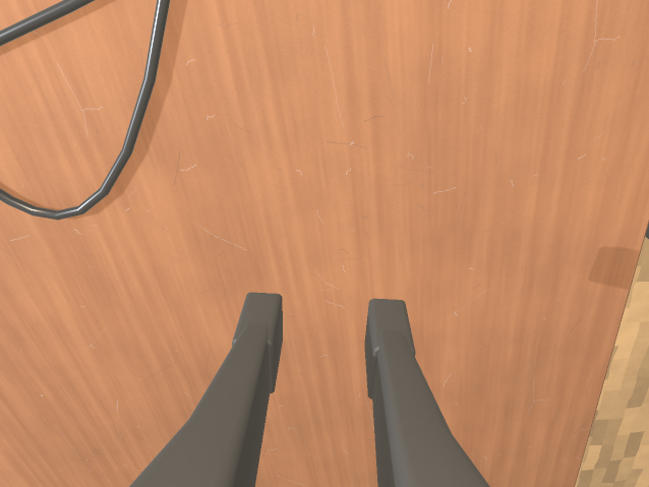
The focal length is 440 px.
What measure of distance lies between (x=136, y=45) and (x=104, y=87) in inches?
0.87

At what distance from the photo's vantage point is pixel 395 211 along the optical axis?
0.633ft

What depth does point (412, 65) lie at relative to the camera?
0.528ft

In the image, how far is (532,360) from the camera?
0.24 meters

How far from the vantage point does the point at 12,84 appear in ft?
0.54

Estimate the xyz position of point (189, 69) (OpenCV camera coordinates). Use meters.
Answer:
(-0.051, -0.065, 0.162)

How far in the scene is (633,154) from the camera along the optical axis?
17.9cm

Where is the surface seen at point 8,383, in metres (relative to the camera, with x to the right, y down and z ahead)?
(-0.183, 0.081, 0.253)

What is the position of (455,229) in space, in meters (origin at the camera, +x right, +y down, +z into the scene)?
(0.059, -0.007, 0.198)

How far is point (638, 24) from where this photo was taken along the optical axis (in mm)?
154

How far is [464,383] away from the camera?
251 mm

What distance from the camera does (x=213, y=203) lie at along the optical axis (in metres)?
0.19

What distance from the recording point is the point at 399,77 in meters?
0.16

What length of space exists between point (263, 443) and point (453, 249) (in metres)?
0.18

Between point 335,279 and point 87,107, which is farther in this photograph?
point 335,279

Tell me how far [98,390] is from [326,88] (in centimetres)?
21.7

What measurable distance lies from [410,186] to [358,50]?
0.06 m

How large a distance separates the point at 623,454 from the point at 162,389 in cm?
197.2

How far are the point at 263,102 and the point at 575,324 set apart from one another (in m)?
0.19
